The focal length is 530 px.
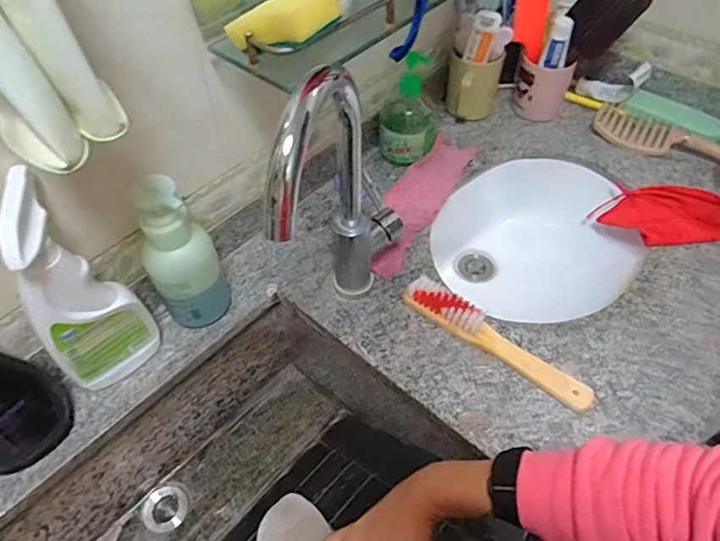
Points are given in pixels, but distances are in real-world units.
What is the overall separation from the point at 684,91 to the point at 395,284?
0.645 meters

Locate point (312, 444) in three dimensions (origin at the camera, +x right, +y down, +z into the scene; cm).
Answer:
(-7.0, 25.4, 77.1)

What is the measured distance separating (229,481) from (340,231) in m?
0.402

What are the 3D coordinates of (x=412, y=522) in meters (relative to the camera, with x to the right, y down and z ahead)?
(0.041, 0.197, 0.413)

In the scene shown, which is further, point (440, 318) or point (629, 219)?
point (629, 219)

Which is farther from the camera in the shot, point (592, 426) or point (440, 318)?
point (440, 318)

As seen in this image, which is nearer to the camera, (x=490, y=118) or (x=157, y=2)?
(x=157, y=2)

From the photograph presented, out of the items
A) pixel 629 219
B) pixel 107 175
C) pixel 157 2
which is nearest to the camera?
pixel 157 2

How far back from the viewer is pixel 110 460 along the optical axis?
63.1cm

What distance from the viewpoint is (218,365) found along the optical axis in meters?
0.698

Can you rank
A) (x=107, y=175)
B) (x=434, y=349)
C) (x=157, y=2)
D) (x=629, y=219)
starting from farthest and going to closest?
(x=629, y=219), (x=434, y=349), (x=107, y=175), (x=157, y=2)

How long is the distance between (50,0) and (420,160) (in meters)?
0.626

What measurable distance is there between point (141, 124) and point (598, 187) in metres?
0.694

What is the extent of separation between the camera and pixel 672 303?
0.671 meters

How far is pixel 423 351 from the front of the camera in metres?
0.627

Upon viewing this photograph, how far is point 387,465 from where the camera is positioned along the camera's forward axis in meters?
0.697

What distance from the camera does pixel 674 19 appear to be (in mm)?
912

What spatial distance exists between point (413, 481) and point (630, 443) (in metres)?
0.166

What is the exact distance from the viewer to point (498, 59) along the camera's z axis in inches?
33.76

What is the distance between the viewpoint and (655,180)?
0.829 metres

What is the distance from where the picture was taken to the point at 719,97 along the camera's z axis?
87.9 cm

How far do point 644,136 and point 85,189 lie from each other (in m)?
0.850

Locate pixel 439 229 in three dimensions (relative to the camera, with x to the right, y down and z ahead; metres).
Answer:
(0.141, -0.073, 0.945)
